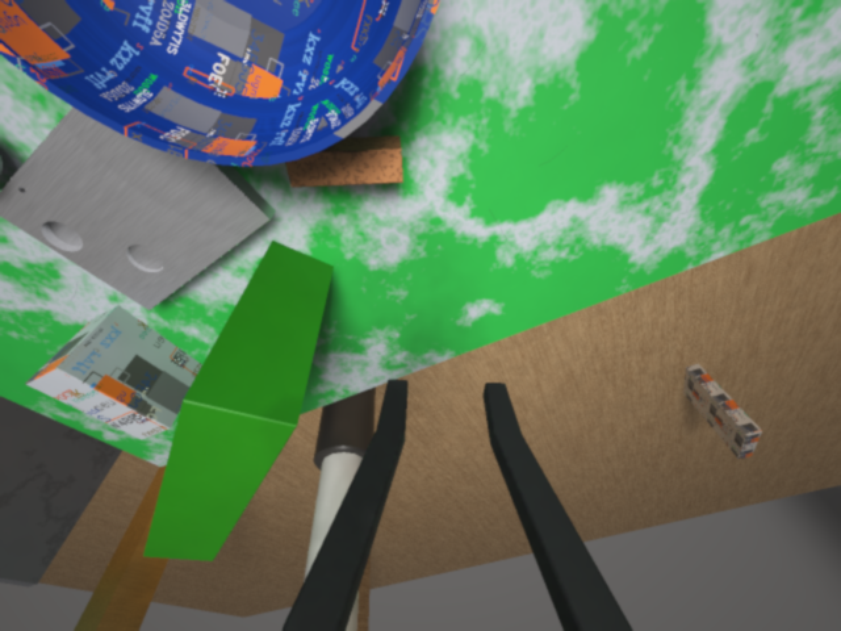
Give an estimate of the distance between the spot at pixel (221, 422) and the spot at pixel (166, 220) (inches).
6.9
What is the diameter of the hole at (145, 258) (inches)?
1.0
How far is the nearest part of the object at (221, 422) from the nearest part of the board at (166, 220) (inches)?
0.6
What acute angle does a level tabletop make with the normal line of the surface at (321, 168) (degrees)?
90
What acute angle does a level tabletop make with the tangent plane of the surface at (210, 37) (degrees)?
35
